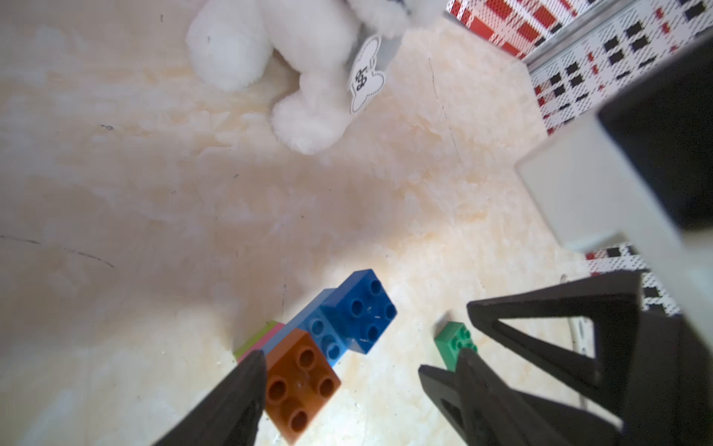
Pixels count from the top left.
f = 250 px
Q: To get my fingers lined up with the orange brick at <303, 381>, which way and how far do I move sideways?
A: left: 26 mm
Q: Is the closest approach of the TCP's axis to the dark blue square brick at <360, 310> within 29 mm? Return a boolean.
A: true
Q: Homework: given the wrist camera view, must the robot's hand move up or down to point directly at the orange brick at <303, 381>?
A: down
Q: How much more forward travel do the fingers need to be level with the orange brick at <303, 381>?
A: approx. 8 mm
